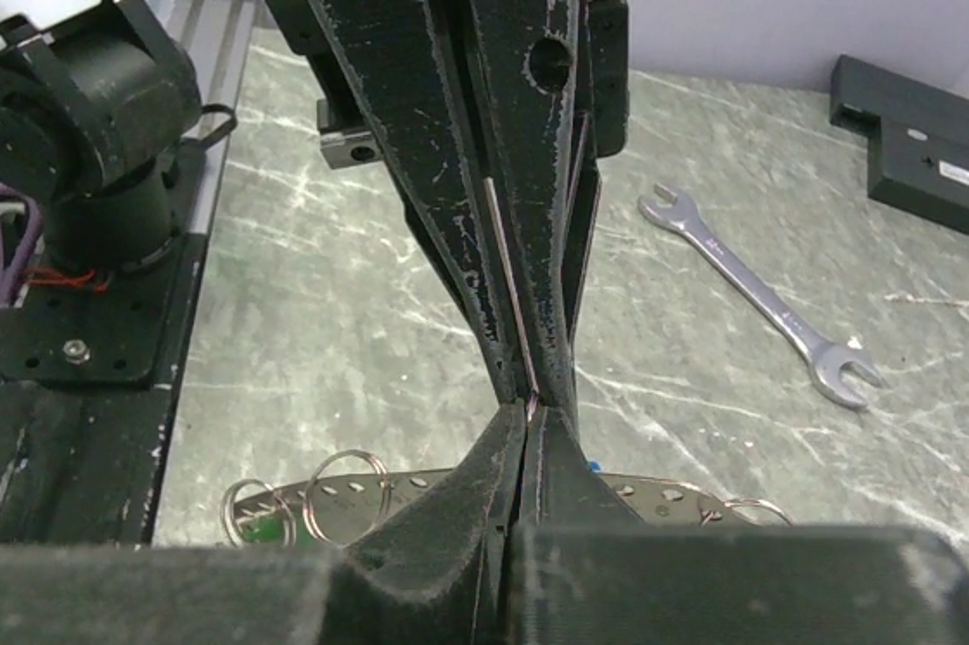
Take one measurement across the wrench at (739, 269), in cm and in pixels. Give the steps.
Physical size: about 20.2 cm
Edges: (654, 185), (841, 370)
Apparent size = sqrt((841 - 654)^2 + (370 - 185)^2) = 263 px
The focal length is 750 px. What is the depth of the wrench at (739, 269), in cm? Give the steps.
Distance = focal length * physical size / apparent size = 750 * 20.2 / 263 = 57.6 cm
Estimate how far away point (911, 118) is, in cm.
71.4
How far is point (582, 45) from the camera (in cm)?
15.0
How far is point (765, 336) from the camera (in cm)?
52.0
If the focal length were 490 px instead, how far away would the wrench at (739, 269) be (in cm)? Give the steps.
Distance = focal length * physical size / apparent size = 490 * 20.2 / 263 = 37.6 cm
